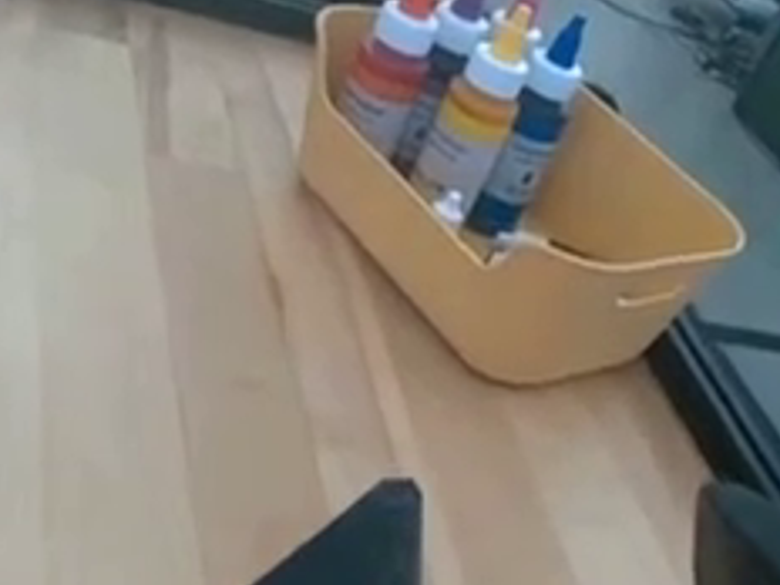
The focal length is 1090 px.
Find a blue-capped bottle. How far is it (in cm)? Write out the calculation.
Position in the image: (553, 65)
Endpoints: (490, 236), (578, 17)
Span in pixels = sqrt((578 - 490)^2 + (236 - 17)^2) = 236 px
Physical span ≈ 11.6 cm
Depth = focal length * physical span / span in pixels = 1090 * 11.6 / 236 = 53.6 cm
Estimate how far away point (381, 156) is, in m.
0.487
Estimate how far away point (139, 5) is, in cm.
62.7
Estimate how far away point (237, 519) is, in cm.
36.3
